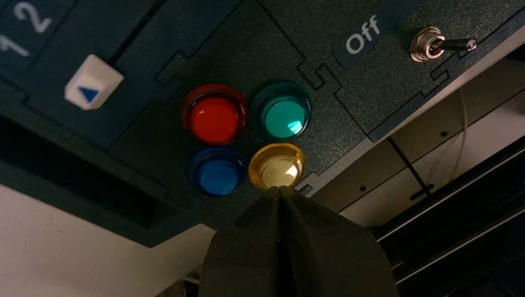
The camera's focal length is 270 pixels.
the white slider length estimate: 0.020 metres.
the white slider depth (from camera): 0.100 metres.
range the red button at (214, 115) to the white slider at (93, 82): 0.048 metres.
